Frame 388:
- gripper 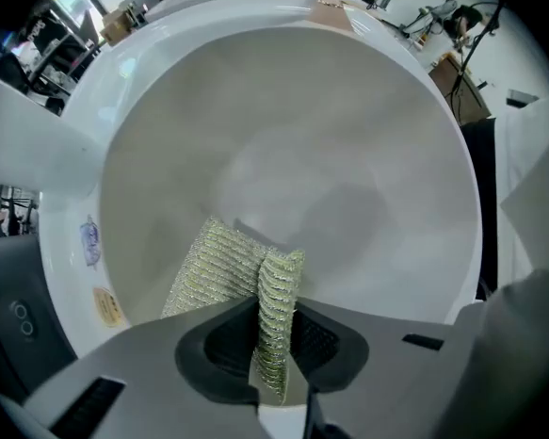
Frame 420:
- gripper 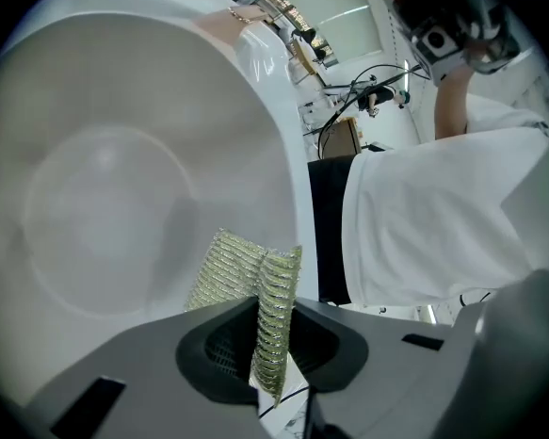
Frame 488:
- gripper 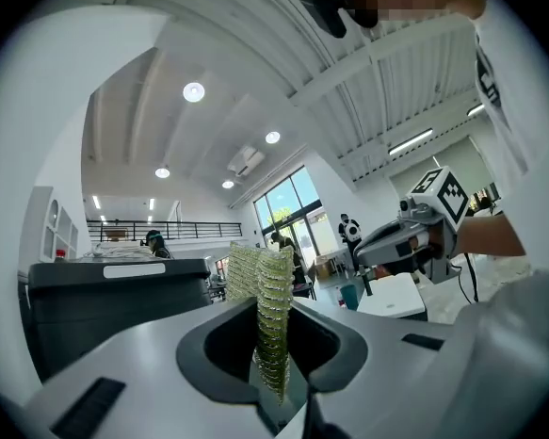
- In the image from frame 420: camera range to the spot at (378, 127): 288.5 centimetres
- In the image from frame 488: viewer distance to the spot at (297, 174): 578.2 centimetres
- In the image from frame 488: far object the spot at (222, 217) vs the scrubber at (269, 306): the spot at (222, 217)
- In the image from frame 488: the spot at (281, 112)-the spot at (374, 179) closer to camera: the spot at (281, 112)
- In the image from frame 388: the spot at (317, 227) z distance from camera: 12.7 centimetres
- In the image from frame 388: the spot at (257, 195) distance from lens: 13.5 centimetres
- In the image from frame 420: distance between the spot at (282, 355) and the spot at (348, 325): 5.4 centimetres
